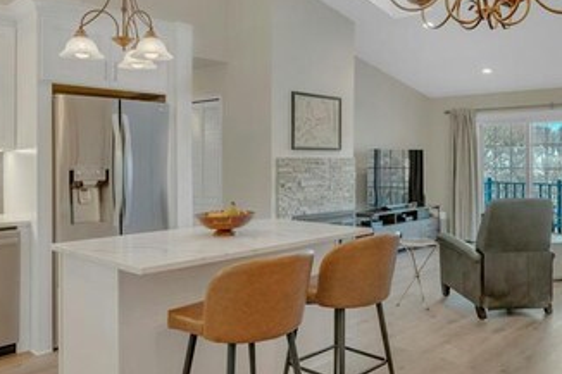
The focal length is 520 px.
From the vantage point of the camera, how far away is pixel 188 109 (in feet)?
14.8

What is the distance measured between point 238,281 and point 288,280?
0.21 meters

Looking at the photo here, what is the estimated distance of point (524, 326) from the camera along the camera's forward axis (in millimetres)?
3750

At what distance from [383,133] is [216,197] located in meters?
2.85

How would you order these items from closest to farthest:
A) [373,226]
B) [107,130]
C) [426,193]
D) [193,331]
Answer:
[193,331] → [107,130] → [373,226] → [426,193]

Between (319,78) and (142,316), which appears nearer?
(142,316)

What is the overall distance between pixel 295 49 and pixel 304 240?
3076 millimetres

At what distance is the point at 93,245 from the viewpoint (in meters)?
2.54

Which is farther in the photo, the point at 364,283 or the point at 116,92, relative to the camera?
the point at 116,92

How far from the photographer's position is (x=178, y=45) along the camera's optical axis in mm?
4528

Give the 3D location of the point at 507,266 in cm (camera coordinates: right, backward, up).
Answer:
(182, -396, -64)

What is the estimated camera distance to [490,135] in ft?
25.2

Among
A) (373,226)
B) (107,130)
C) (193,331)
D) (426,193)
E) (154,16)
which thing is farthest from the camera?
(426,193)

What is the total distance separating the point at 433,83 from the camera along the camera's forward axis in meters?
7.40

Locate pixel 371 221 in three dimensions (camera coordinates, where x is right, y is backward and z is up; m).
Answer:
(1.15, -6.43, -0.43)

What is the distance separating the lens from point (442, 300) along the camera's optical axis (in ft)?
14.8

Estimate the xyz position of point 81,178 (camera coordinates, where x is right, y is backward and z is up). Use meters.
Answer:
(-1.36, -3.88, 0.07)

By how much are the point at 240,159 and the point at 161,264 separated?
134 inches

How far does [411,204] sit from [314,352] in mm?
4548

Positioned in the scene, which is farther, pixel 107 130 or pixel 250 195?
pixel 250 195

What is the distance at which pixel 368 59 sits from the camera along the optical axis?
704cm

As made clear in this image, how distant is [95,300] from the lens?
241 centimetres

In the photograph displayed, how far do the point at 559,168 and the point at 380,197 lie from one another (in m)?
2.65
